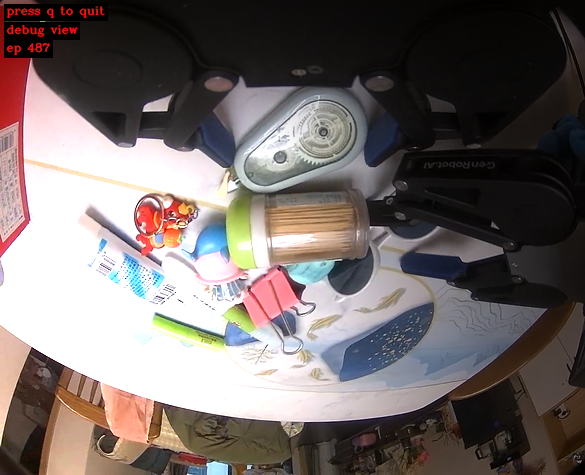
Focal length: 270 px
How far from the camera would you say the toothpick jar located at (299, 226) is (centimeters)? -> 15.1
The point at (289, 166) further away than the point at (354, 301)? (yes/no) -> no
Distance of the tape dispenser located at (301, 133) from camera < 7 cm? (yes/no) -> no
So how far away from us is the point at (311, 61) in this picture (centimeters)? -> 5.0
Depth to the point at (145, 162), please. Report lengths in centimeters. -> 16.2
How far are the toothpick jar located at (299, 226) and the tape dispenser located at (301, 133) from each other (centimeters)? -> 5.2
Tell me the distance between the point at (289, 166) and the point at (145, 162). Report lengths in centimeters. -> 10.0
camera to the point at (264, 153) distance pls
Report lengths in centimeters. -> 15.3
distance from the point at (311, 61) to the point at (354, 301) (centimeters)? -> 23.5
